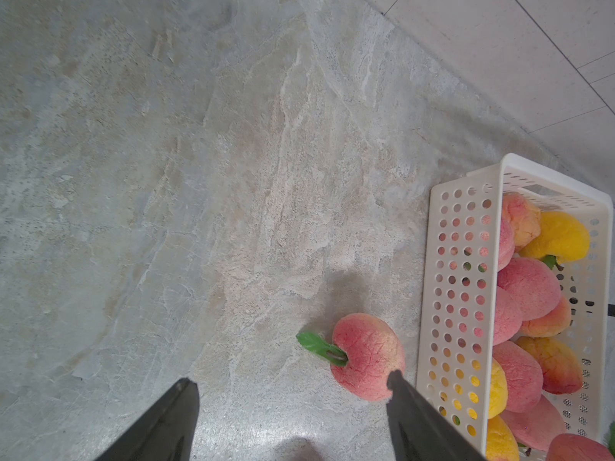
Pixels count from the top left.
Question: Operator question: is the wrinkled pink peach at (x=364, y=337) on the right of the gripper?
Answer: yes

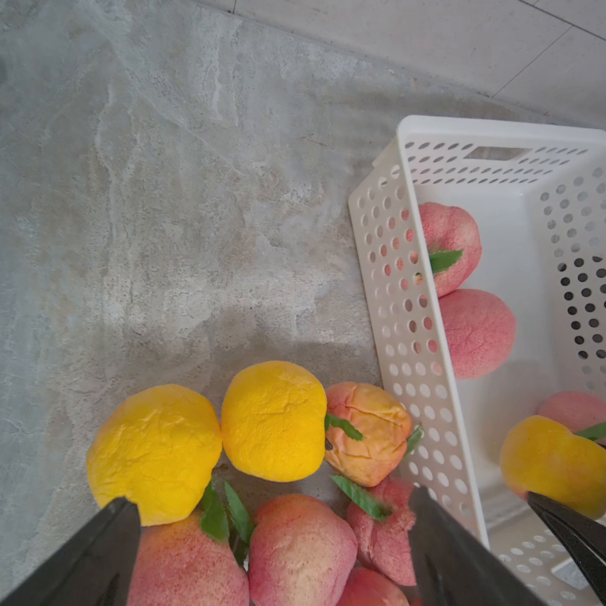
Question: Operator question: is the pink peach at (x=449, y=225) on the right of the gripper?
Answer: yes

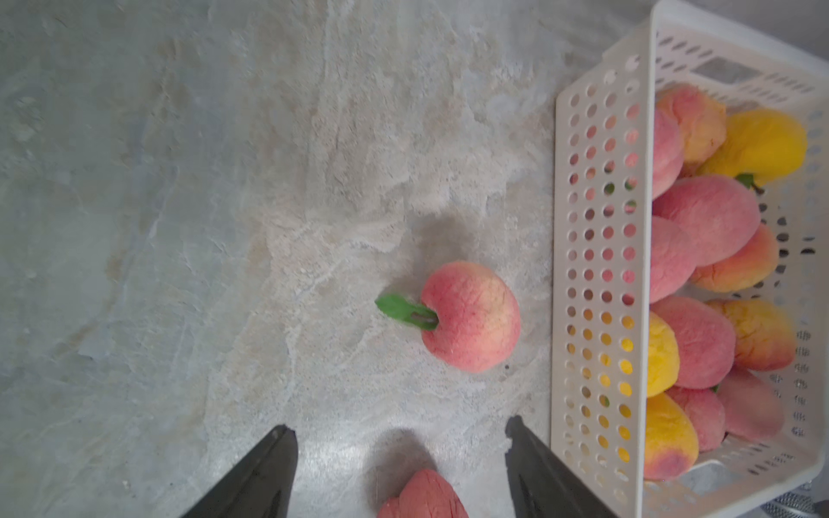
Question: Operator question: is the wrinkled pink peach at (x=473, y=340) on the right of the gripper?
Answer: yes

